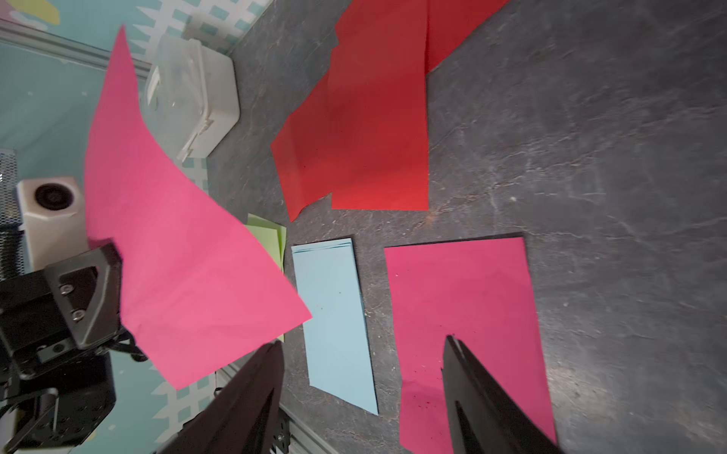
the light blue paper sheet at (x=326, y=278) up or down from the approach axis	Down.
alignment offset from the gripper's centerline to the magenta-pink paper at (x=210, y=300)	Left by 10 cm / down by 3 cm.
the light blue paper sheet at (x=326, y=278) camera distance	39 cm.
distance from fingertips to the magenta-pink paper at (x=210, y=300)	12 cm.
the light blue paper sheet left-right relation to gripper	Left.
